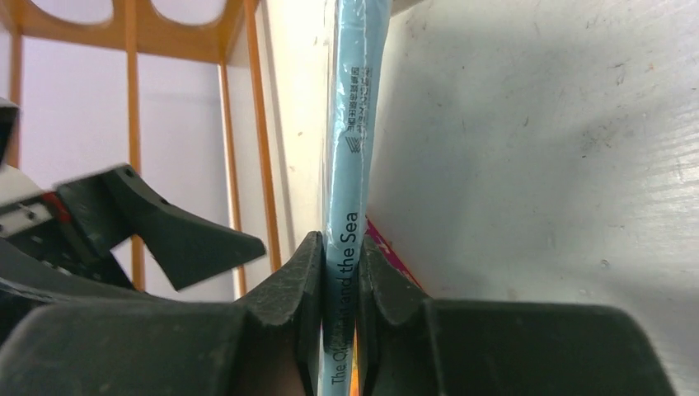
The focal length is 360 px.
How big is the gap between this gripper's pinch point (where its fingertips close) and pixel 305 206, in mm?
235

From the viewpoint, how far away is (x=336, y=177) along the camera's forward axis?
103 mm

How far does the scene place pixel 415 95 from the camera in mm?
220

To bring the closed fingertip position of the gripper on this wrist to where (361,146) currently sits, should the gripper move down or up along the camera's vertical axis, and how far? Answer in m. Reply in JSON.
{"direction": "up", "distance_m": 0.032}

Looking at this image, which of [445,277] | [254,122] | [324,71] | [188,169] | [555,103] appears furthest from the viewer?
[188,169]

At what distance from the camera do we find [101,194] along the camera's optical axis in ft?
0.78

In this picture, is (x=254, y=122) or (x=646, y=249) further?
(x=254, y=122)

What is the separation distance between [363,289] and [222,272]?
0.20 meters

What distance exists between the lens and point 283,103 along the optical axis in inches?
16.99

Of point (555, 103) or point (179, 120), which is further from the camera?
point (179, 120)

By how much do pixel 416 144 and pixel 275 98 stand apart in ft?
0.94

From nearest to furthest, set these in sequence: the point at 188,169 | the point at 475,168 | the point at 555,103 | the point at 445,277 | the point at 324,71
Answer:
the point at 555,103 < the point at 475,168 < the point at 445,277 < the point at 324,71 < the point at 188,169

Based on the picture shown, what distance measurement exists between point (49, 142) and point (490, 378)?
830 millimetres

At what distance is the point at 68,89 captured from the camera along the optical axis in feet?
2.19

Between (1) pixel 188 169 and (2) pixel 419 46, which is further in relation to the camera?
(1) pixel 188 169

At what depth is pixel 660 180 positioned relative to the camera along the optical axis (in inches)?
4.51

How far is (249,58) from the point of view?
18.78 inches

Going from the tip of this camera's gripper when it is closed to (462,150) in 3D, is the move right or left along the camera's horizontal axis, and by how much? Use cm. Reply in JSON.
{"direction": "right", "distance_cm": 6.4}

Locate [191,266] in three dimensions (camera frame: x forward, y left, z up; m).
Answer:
(0.260, 0.113, -0.050)

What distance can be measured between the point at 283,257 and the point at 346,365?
1.073 feet

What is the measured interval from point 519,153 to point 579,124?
0.03 meters

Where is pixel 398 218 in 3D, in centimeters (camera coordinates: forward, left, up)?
(23.9, -3.5, -1.4)

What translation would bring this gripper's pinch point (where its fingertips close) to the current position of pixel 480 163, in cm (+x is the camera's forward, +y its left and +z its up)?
(2.9, -7.0, 3.5)

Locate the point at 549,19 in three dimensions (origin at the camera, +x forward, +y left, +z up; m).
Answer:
(0.145, -0.083, 0.073)

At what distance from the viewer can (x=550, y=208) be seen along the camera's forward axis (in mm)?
147

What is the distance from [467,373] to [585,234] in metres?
0.13

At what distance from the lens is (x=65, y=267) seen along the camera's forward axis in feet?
0.66
